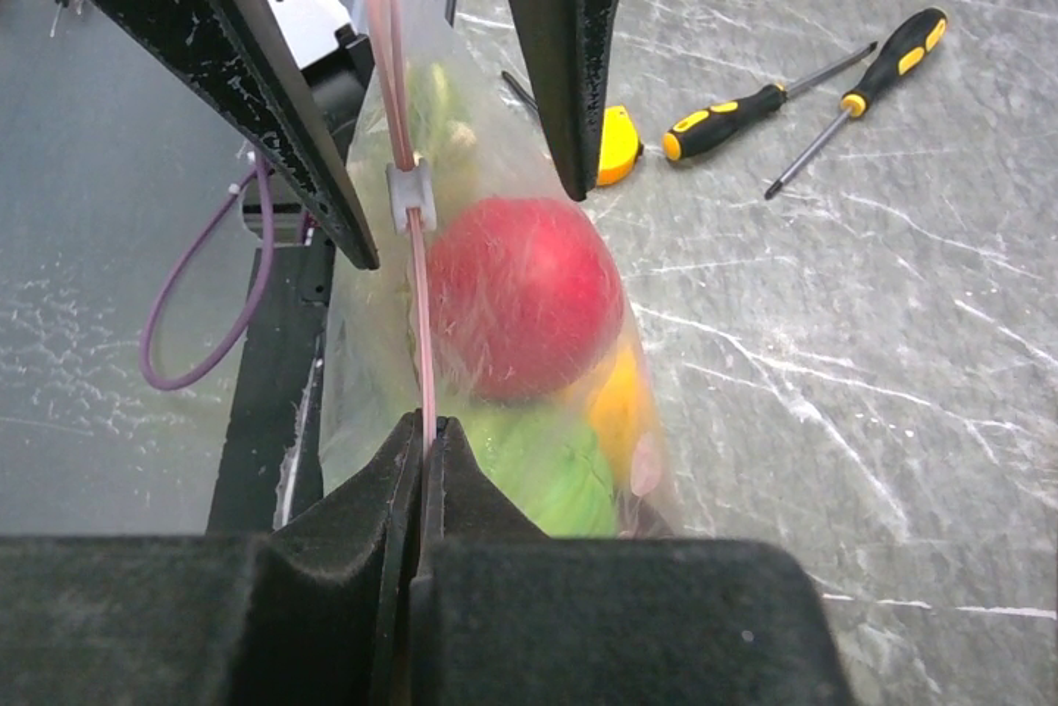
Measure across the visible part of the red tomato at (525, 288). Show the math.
True span ≈ 6.7 cm
Opposite edges: (520, 199), (532, 395)
Span in the image = √((532 − 520)² + (395 − 199)²) = 196 px
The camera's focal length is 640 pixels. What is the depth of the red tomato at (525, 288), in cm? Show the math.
Depth = focal length × true span ÷ span in the image = 640 × 6.7 ÷ 196 = 21.9 cm
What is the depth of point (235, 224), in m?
0.516
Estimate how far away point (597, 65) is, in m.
0.115
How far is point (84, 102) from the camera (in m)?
0.591
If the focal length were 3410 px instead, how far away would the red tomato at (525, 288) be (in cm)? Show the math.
Depth = focal length × true span ÷ span in the image = 3410 × 6.7 ÷ 196 = 116.6 cm
